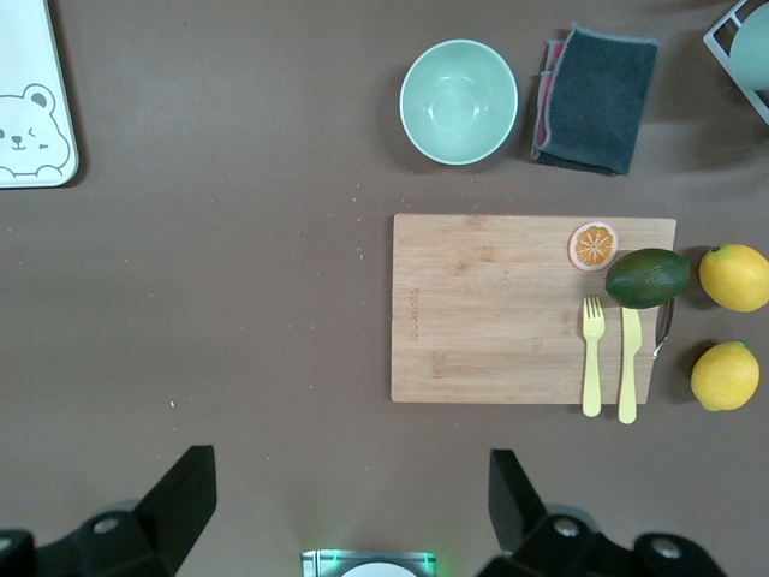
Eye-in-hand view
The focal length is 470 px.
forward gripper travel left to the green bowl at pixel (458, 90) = 0.365 m
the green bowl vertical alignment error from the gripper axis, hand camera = up by 0.235 m
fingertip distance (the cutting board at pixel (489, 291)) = 0.418 m
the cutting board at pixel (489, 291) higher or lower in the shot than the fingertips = higher
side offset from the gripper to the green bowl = right by 0.091 m
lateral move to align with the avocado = right by 0.291 m
